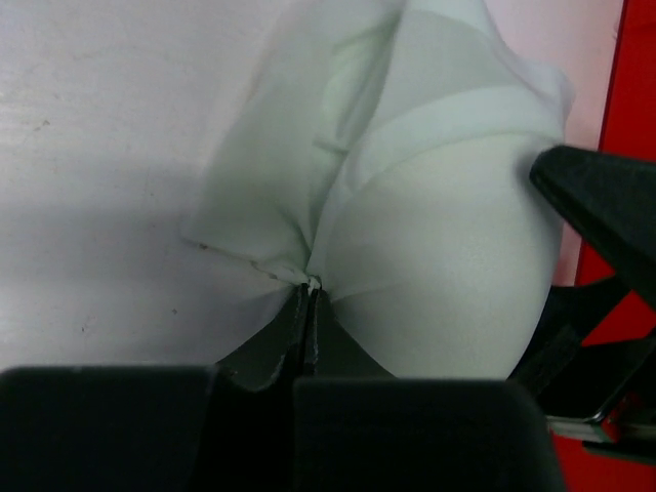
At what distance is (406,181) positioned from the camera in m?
0.116

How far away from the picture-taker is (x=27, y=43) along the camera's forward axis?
0.096m

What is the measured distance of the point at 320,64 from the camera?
0.445ft

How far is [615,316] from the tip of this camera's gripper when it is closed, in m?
0.244

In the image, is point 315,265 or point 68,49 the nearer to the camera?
point 68,49

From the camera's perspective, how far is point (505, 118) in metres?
0.113

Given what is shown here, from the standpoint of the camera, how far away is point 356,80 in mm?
137

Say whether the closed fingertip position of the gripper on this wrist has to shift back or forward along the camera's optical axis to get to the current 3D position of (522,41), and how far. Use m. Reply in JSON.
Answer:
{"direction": "forward", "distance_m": 0.069}

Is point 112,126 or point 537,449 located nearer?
point 537,449

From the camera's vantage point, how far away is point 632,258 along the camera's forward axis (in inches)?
3.60

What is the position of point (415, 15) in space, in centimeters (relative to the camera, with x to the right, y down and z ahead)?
(2.8, -7.3, 12.5)

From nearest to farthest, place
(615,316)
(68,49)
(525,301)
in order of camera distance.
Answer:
(68,49)
(525,301)
(615,316)

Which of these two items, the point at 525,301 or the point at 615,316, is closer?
the point at 525,301

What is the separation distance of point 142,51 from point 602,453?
19.8 cm

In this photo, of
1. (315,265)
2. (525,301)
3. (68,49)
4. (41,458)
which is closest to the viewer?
(41,458)

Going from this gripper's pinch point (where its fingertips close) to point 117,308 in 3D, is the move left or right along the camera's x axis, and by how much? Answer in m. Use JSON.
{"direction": "left", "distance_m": 0.055}

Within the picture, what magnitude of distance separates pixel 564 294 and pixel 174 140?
0.182 m

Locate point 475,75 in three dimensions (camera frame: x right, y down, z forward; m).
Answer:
(0.044, -0.051, 0.118)

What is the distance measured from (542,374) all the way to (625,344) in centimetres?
3.4

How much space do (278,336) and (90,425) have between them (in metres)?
0.067

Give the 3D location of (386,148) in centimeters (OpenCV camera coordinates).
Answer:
(1.8, -3.0, 11.9)

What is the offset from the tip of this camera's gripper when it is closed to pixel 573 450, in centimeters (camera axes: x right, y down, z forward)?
(18.7, 13.1, 14.2)

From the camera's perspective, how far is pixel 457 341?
12.1 cm

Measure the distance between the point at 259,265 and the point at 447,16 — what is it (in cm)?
10.1

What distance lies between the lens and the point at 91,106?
0.345 feet

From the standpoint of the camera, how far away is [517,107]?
0.115 metres

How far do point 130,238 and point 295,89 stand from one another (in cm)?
7.0
